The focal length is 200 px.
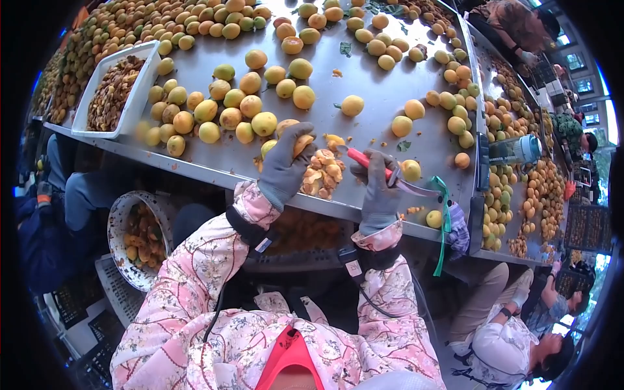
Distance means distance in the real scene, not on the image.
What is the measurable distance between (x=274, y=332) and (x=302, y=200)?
22.9 centimetres

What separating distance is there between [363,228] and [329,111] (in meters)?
0.27

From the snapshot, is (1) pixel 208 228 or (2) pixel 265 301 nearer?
(1) pixel 208 228

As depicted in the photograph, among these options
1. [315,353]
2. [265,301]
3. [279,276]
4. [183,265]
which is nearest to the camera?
[315,353]

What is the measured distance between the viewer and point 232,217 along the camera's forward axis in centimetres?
28.2

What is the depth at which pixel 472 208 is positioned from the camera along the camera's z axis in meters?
0.41

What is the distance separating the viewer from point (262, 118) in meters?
0.35

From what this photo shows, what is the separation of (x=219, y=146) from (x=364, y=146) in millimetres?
319

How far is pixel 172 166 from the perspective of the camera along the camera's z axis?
31.5 cm

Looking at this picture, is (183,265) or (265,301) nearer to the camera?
(183,265)

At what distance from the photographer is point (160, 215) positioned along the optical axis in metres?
0.41

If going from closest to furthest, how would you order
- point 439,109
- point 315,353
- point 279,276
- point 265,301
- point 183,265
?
point 315,353, point 183,265, point 265,301, point 439,109, point 279,276

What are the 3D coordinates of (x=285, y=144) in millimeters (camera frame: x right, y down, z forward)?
(-50, -75, 272)

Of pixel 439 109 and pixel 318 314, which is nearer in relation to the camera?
pixel 318 314

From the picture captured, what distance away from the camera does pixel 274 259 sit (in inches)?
23.38

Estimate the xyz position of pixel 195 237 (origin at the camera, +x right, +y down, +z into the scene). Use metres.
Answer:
(-0.196, 0.064, 0.263)

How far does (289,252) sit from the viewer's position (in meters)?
0.64

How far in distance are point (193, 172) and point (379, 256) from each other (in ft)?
1.19

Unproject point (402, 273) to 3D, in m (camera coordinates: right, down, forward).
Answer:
(0.137, 0.129, 0.300)

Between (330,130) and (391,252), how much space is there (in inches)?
10.97

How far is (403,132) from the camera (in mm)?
405

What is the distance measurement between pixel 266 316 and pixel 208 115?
39.7cm

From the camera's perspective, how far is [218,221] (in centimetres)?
27.7
